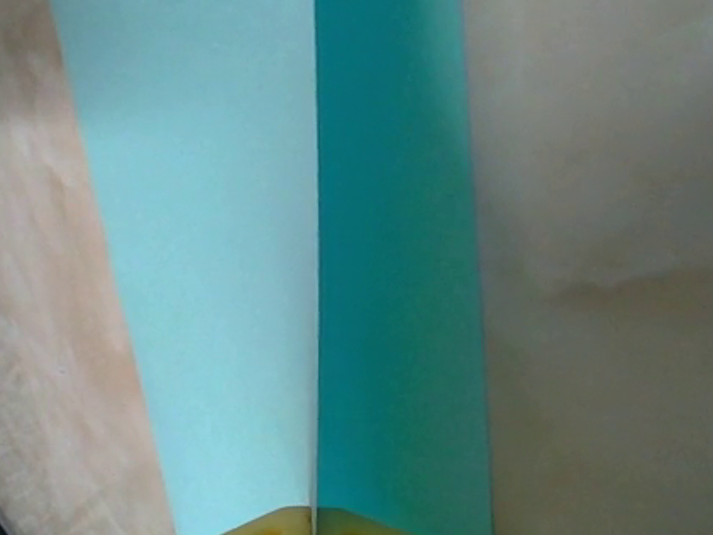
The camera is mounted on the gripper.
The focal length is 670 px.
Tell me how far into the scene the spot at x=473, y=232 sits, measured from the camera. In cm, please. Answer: about 7.2 centimetres
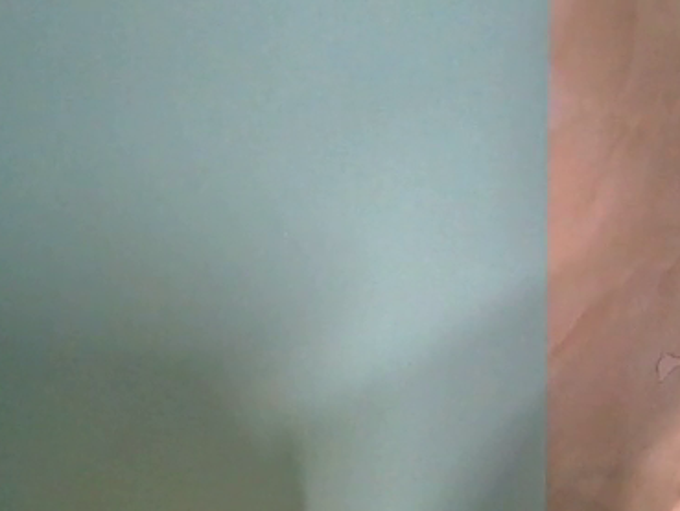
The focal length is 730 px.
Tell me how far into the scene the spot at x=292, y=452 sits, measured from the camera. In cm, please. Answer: about 8.5 centimetres
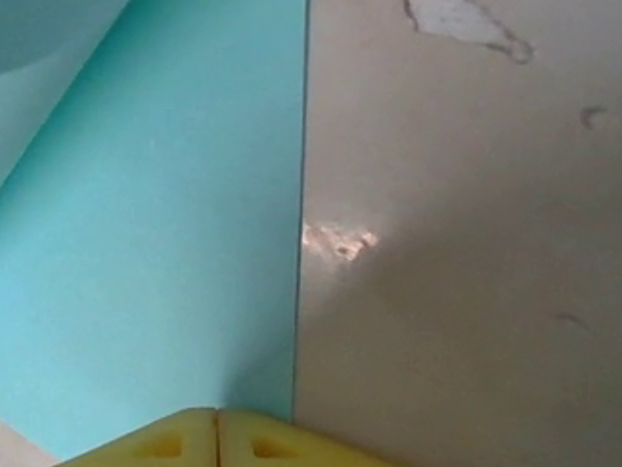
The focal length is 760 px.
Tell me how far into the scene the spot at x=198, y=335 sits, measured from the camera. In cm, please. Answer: about 9.4 centimetres
